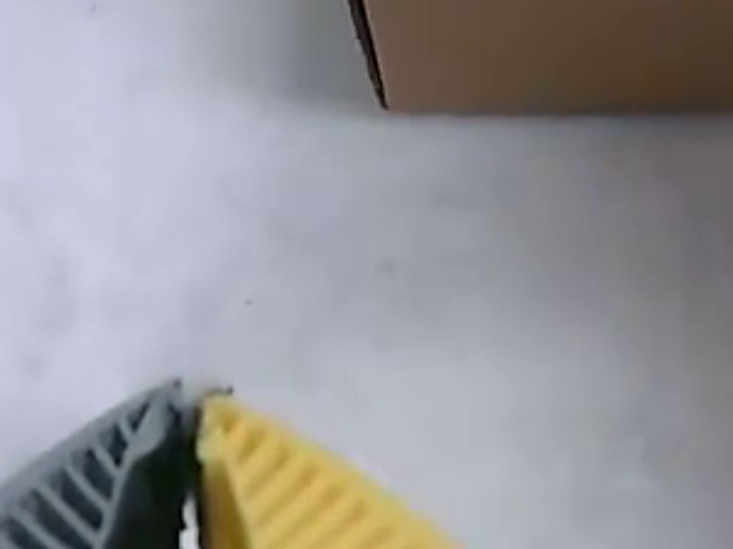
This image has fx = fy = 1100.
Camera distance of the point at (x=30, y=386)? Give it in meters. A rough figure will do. 0.19
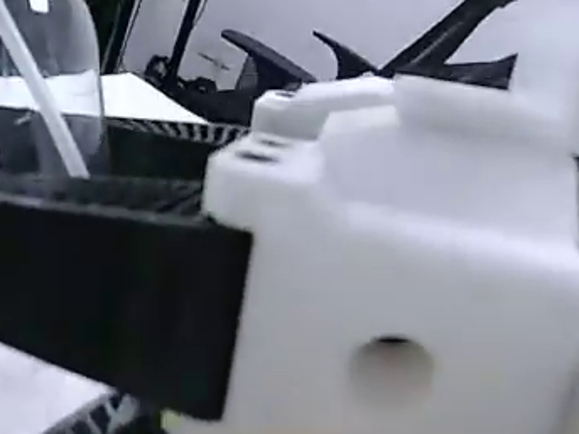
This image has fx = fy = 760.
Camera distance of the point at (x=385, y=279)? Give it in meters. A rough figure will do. 0.09
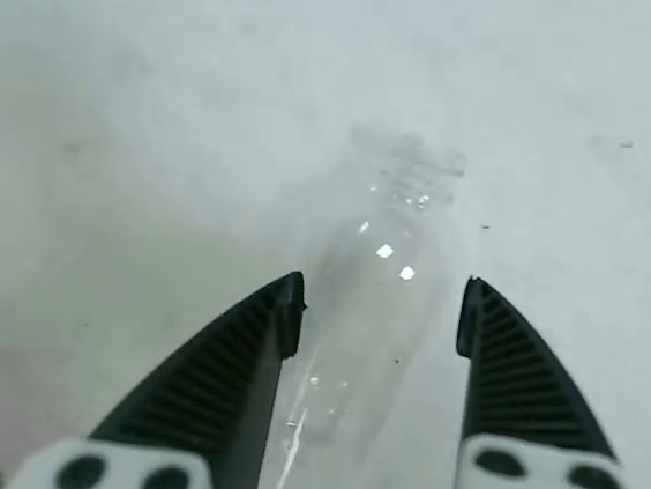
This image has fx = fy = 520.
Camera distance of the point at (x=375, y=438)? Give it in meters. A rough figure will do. 0.19
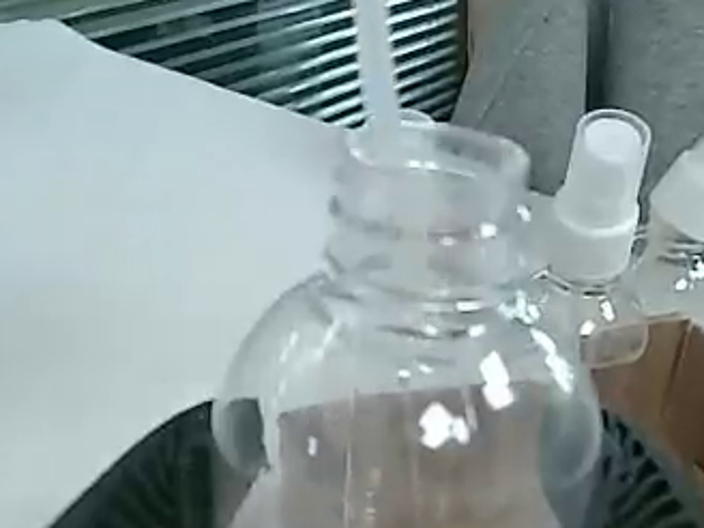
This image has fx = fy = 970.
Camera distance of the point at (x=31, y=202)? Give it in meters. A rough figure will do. 0.56
